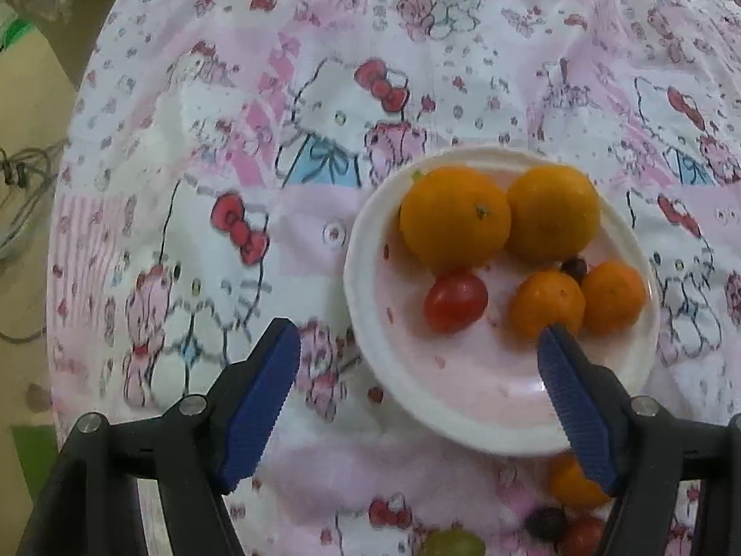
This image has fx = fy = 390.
Operator: From where this photo was taken, how far away is the dark red tomato @ (459, 298)?
Robot: 20.4 centimetres
Operator: Would you mind estimating how wide the dark red tomato @ (459, 298) is?
Robot: 3.6 centimetres
Operator: Find the depth of the cartoon-cat bedsheet @ (346, 25).
Robot: 33.5 centimetres
Operator: How far is the cartoon-cat bedsheet @ (346, 25) away from the dark red tomato @ (459, 298)?
Robot: 27.9 centimetres
